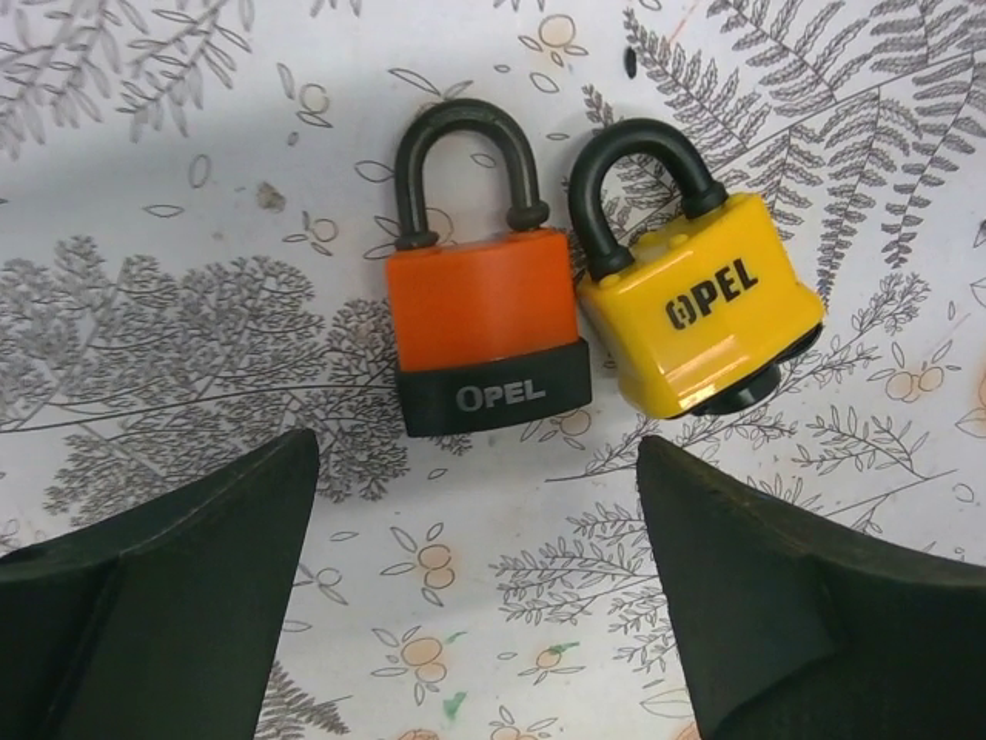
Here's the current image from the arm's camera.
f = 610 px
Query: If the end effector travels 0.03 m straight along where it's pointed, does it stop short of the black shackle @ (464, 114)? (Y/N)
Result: Y
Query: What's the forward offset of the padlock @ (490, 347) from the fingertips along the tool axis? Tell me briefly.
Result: 0.009 m.
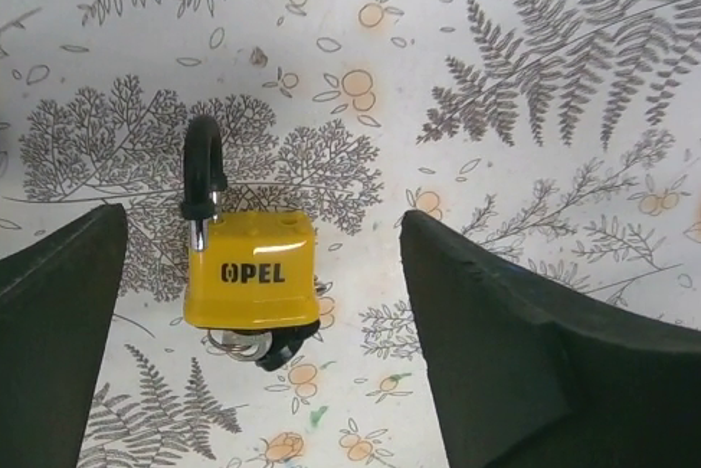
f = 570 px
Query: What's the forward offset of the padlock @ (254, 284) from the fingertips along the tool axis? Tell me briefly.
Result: 0.008 m.
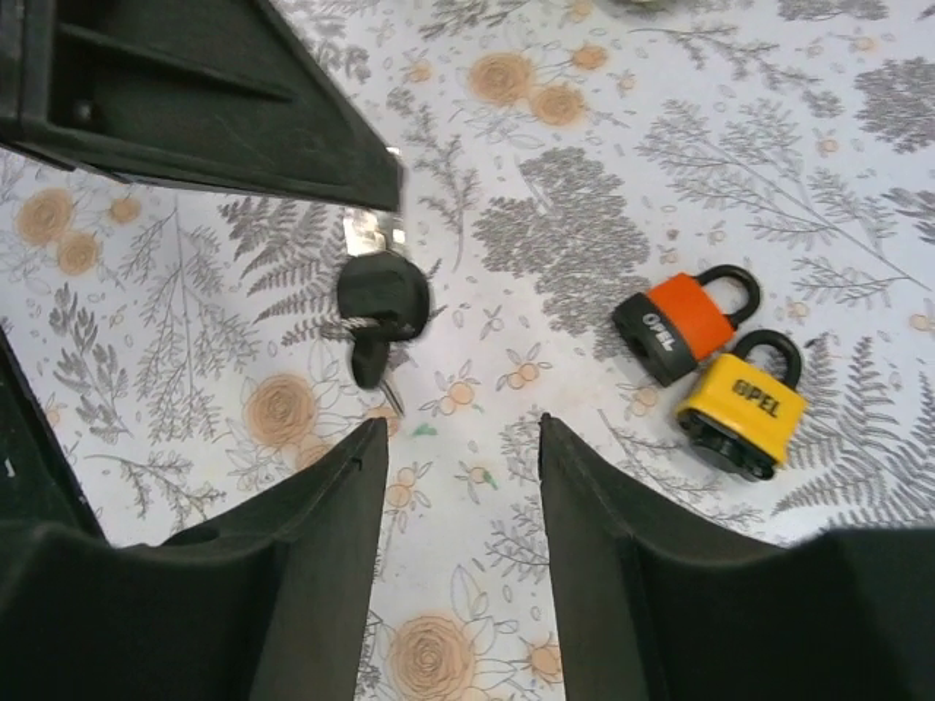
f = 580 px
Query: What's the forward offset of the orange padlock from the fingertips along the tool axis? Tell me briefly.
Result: 0.106 m.
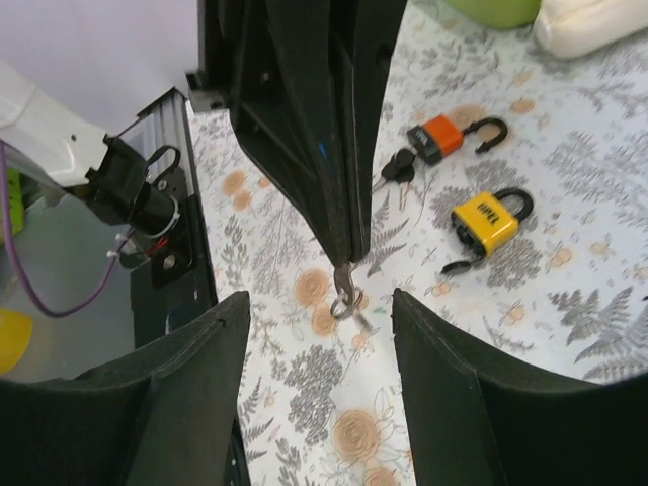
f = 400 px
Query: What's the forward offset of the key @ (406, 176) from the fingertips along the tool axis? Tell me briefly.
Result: 0.241 m.
